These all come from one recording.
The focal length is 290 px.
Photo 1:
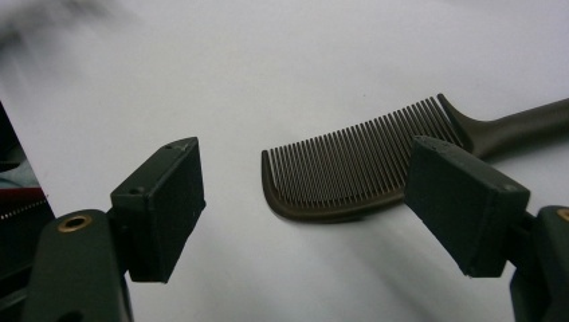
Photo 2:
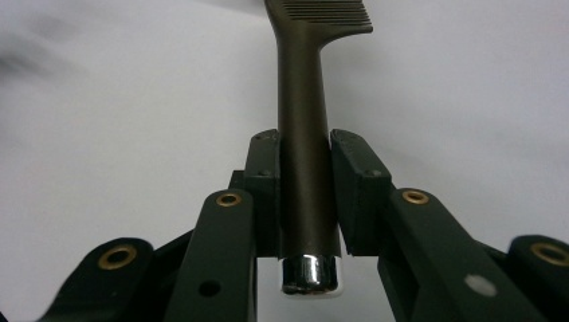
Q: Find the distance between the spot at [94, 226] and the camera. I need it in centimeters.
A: 19.0cm
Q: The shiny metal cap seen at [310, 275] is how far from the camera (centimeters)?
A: 7.3cm
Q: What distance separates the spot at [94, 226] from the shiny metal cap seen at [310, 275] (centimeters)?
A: 17.6cm
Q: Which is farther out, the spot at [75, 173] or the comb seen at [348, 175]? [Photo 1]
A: the spot at [75, 173]
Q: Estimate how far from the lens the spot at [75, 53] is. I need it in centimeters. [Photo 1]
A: 28.8cm
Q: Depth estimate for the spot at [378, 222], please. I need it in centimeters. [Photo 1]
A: 13.8cm
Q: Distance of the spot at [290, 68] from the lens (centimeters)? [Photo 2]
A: 10.4cm
